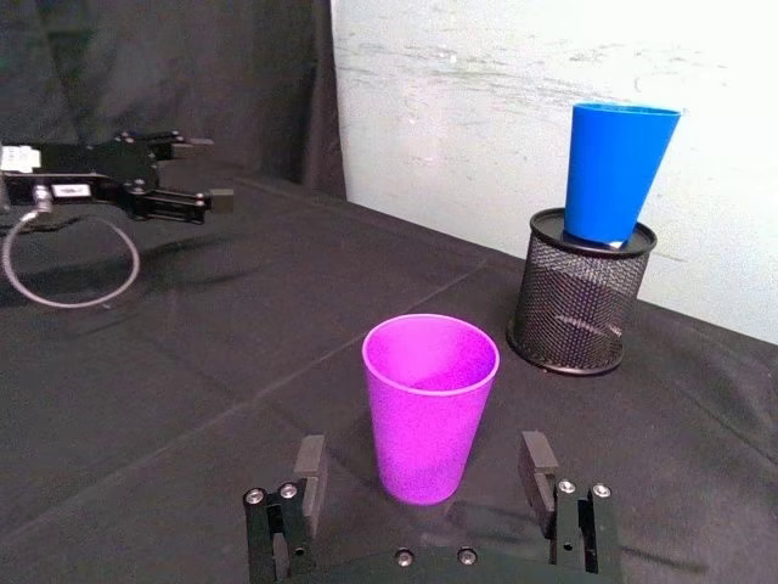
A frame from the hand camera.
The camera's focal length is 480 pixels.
Prompt: Looking at the picture, what's the actual width of the purple cup at pixel (430,364)?
[A] 24cm
[B] 5cm
[C] 2cm
[D] 11cm
Response: [B]

Prompt: Before I go further, how long is the purple cup at pixel (430,364)?
[A] 14cm
[B] 9cm
Response: [B]

Prompt: Which of the black cloth at pixel (165,400) or the purple cup at pixel (430,364) is the shorter distance from the camera?
[A] the black cloth
[B] the purple cup
Response: [B]

